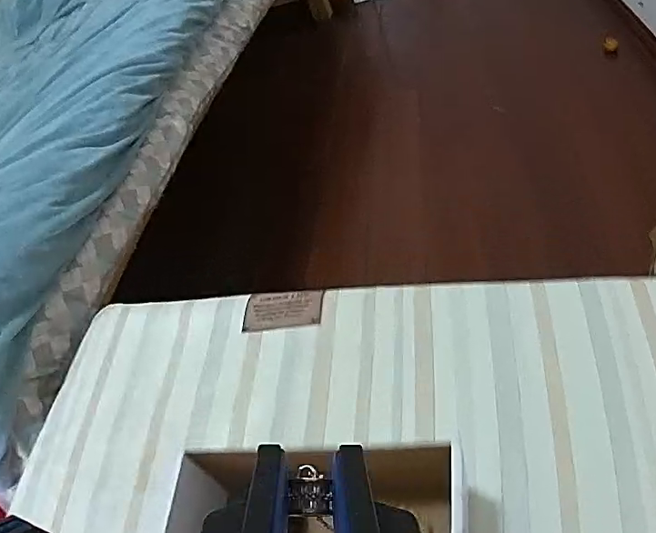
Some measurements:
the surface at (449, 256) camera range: 110.8 cm
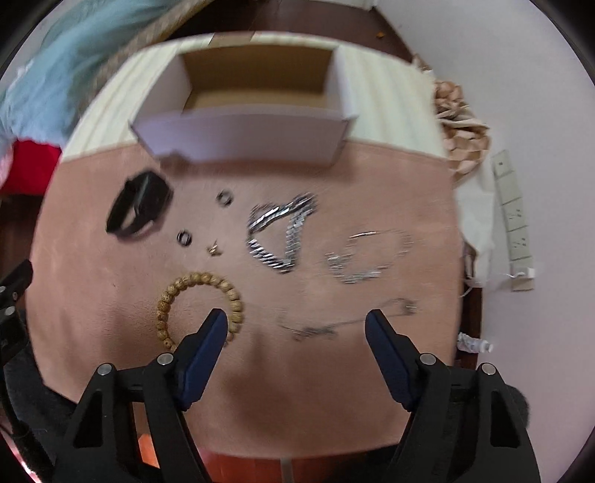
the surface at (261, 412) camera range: 16.2 cm
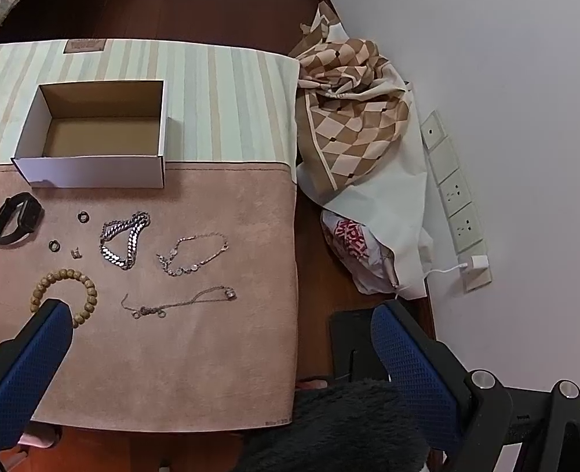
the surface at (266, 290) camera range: 40.5 cm
